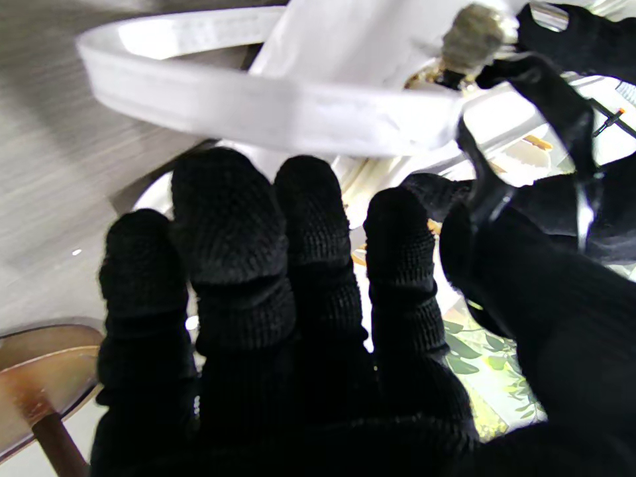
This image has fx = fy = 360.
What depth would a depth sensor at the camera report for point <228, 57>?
Close to 12.9 cm.
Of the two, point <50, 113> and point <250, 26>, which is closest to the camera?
Point <50, 113> is nearer.
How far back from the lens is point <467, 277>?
The depth is 8.2 cm.
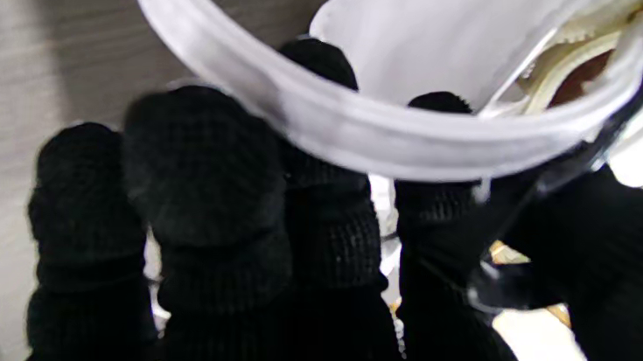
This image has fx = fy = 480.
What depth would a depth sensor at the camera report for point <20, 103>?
Close to 10.7 cm.
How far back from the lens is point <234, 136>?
The depth is 6.2 cm.
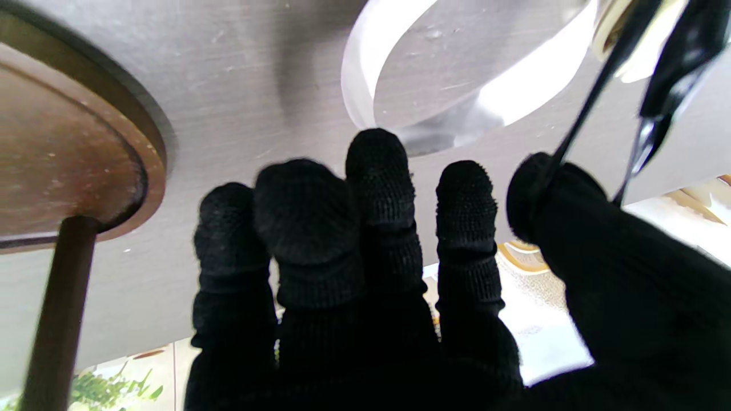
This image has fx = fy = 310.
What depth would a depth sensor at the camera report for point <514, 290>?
Close to 51.5 cm.
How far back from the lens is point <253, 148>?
The depth is 16.5 cm.
